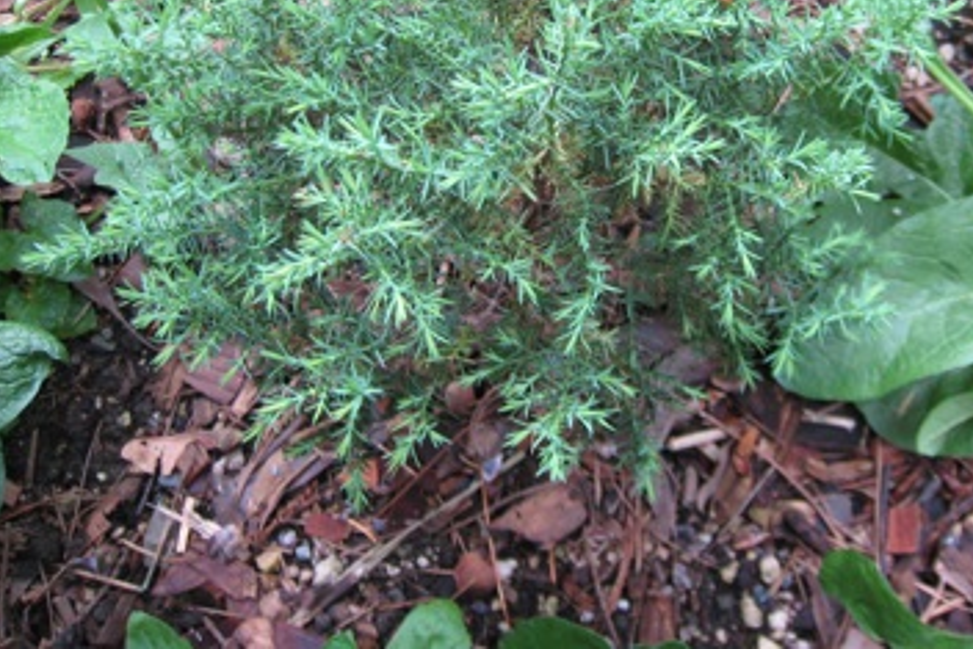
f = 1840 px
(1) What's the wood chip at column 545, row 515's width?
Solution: approx. 2.5 cm
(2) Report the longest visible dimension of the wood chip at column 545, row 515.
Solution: approx. 4.3 cm
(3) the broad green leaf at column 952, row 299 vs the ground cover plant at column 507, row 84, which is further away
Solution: the broad green leaf
